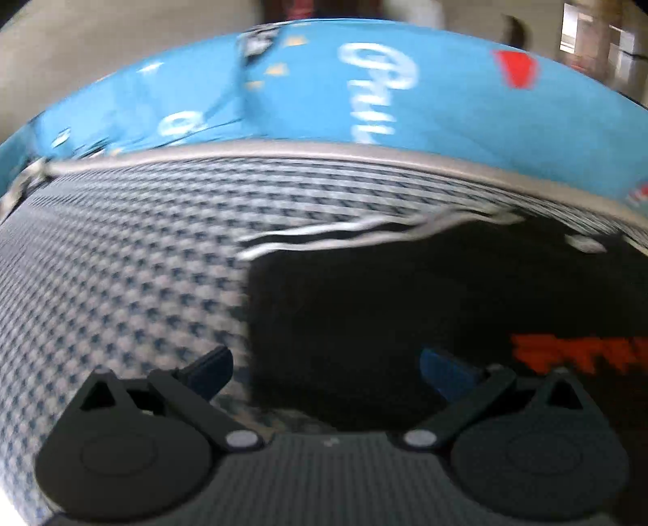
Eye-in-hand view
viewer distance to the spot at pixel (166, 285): 24 centimetres
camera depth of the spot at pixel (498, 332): 19 centimetres
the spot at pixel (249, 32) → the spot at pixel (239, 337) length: 39 centimetres
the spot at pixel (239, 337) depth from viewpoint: 21 centimetres
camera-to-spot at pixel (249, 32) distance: 30 centimetres
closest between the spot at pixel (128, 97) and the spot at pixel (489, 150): the spot at pixel (489, 150)
